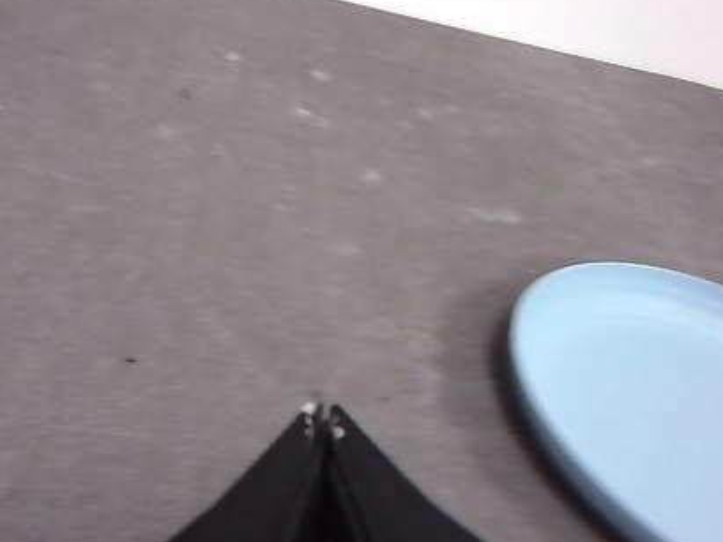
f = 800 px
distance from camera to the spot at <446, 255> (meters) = 0.431
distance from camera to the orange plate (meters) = No orange plate in view
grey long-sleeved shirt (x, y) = Grey long-sleeved shirt not found
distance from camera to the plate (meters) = 0.363
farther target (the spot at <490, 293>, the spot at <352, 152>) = spot at <352, 152>
